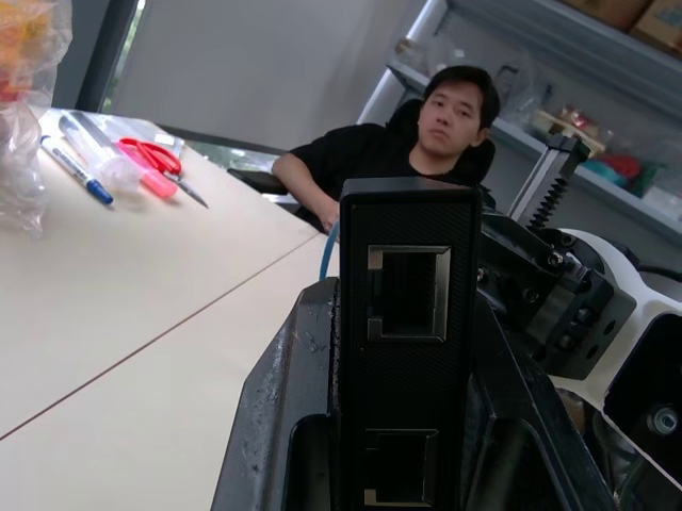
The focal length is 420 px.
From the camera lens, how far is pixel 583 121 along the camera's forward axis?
4.407 feet

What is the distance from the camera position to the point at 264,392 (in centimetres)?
6.3

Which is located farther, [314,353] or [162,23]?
[162,23]

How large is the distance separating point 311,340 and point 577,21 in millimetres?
1421

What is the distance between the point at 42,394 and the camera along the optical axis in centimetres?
21.9

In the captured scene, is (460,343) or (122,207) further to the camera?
(122,207)

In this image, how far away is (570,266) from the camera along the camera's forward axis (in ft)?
0.476

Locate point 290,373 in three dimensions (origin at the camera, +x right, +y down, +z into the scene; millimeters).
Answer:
(-8, 18, 64)

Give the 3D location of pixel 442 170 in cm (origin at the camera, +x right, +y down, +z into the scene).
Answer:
(25.2, -21.7, 103.7)

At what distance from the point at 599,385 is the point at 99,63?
89.8 centimetres

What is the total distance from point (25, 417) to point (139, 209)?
296 millimetres

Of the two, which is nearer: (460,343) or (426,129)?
(460,343)

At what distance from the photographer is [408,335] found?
0.212 feet

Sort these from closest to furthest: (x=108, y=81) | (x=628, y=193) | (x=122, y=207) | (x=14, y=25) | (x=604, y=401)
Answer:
(x=604, y=401) → (x=14, y=25) → (x=122, y=207) → (x=108, y=81) → (x=628, y=193)

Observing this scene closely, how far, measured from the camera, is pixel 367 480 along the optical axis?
2.66 inches

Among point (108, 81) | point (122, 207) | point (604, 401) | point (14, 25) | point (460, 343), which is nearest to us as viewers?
point (460, 343)

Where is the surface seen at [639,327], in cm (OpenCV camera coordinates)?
(10.6, 2.5, 14.7)

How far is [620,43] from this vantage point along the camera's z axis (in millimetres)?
1112

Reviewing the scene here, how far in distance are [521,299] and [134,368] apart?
23.5 centimetres

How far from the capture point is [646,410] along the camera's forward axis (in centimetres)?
13.8

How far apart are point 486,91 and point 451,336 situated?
1.031 metres

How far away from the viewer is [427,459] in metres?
0.066

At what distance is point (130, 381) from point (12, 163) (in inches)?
7.86
